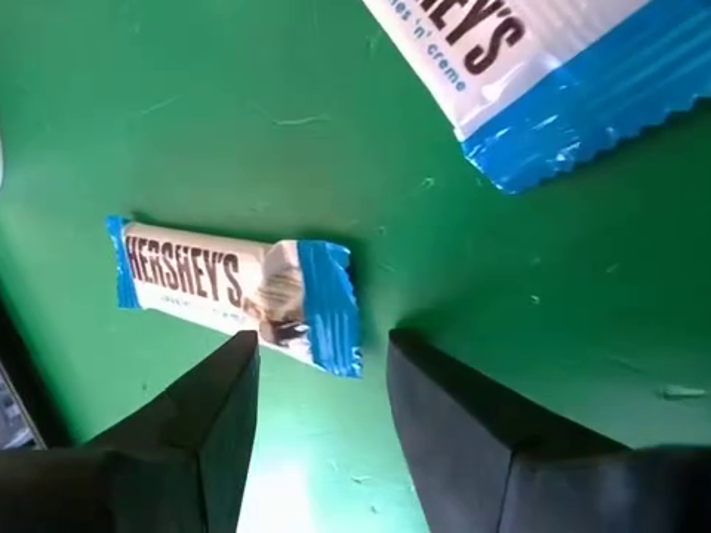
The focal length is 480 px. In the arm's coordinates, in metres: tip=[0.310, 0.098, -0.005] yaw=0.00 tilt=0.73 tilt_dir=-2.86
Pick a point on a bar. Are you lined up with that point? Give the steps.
Bar: pixel (236, 286)
Spot straight below the gripper: (331, 355)
Gap right in the picture ≈ -0.027 m
Gap up in the picture ≈ 0.009 m
Picture right, in the arm's axes = (cos(yaw), sin(yaw)) = (cos(0.00), sin(0.00)) = (1.000, 0.000)
Picture up, in the arm's axes = (-sin(yaw), cos(yaw)) = (0.000, 1.000)
Move = gap right × picture right + gap up × picture up = -0.027 × (1.000, 0.000) + 0.009 × (0.000, 1.000) = (-0.027, 0.009) m
Target = tip + move = (0.310, 0.098) + (-0.027, 0.009) = (0.283, 0.107) m
Length of the move = √((-0.027)² + 0.009²) = 0.028 m
Lined up (within 0.02 m)? 0.028 ≥ 0.02, so no
